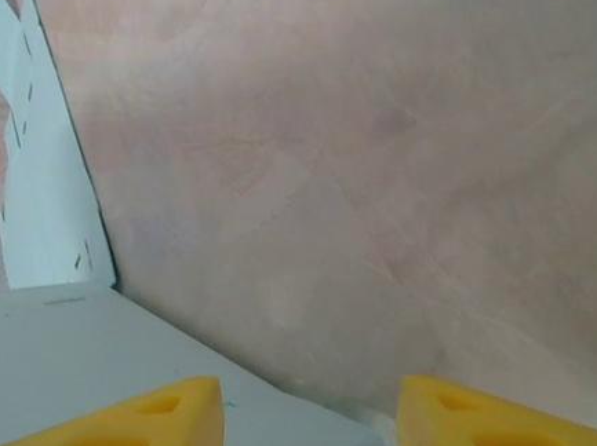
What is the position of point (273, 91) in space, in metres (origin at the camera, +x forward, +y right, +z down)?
(0.160, -0.007, -0.039)

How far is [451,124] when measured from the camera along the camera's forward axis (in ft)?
0.366

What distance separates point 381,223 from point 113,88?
0.186 m

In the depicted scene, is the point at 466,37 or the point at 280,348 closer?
the point at 466,37

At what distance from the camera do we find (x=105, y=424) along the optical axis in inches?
2.92

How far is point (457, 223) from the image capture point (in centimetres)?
11.5

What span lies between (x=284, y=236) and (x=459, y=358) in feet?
0.218

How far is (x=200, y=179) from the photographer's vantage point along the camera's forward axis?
20.5 centimetres

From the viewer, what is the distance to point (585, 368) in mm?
97

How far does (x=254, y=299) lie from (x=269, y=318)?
0.40 inches

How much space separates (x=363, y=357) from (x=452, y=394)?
0.064 meters

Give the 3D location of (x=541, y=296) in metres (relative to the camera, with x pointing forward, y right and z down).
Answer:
(0.102, 0.046, 0.014)

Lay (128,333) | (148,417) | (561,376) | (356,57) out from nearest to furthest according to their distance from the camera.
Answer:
(148,417)
(561,376)
(356,57)
(128,333)

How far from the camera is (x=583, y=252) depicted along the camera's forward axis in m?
0.094

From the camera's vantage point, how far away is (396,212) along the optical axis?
12.8 cm

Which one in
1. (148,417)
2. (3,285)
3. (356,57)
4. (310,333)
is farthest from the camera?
(3,285)

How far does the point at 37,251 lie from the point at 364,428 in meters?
0.400

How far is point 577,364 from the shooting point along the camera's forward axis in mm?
98

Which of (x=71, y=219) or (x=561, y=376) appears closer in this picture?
(x=561, y=376)

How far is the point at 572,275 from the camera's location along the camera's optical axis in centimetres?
9.6

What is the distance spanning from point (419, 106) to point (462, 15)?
21 mm

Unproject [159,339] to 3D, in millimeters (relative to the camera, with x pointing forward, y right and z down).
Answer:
(222, -56, 47)

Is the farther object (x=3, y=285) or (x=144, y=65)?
(x=3, y=285)
